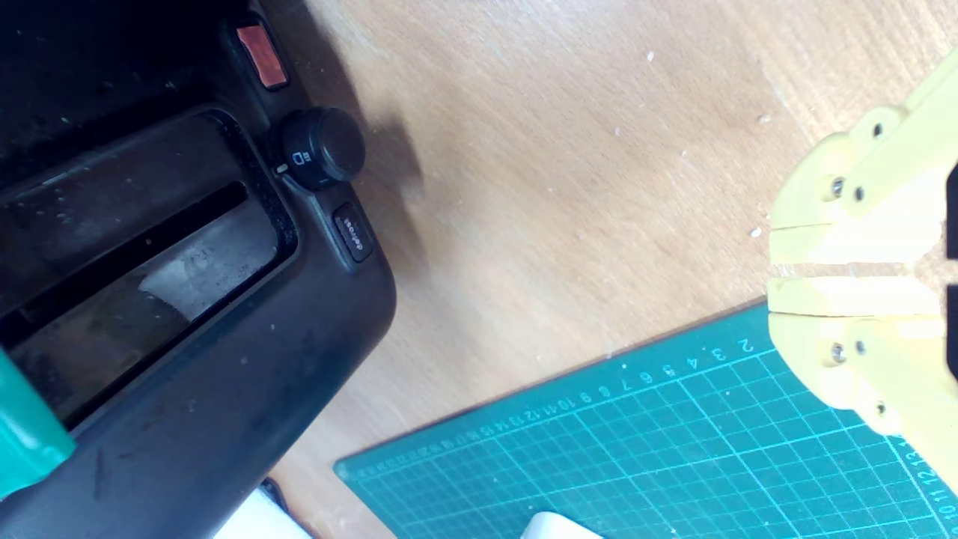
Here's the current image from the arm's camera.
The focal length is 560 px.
Does the black knob come after or before the image centre in a left-to-right scan? Answer in JSON.
Answer: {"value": "before"}
Should the camera pan right to bring the black knob to the centre of the shot? Answer in JSON.
Answer: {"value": "no"}
